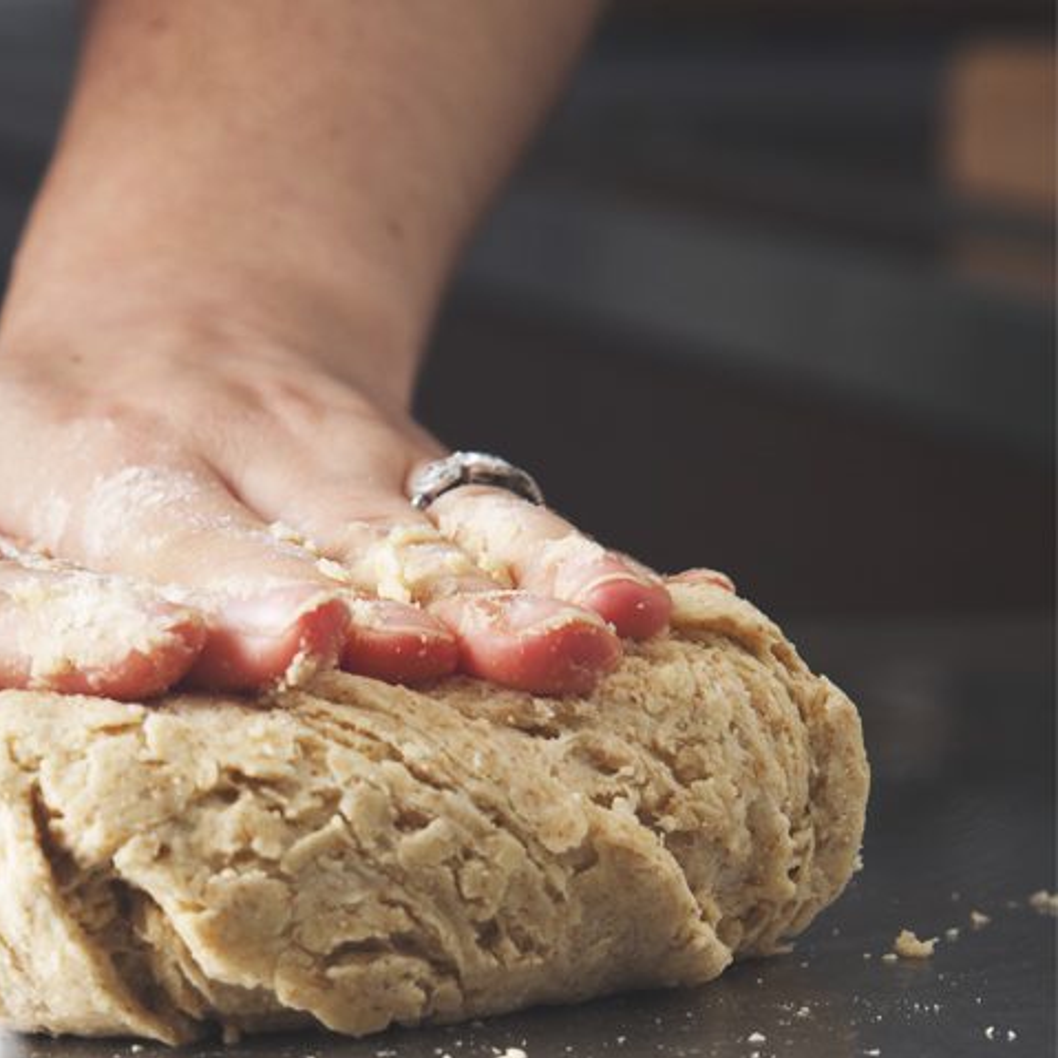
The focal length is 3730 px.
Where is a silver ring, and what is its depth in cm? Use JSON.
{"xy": [469, 475], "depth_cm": 66.1}
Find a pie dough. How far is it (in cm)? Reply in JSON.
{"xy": [352, 842], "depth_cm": 56.5}
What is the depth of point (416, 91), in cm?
78.0
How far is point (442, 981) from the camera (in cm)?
57.5
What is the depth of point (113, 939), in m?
0.57
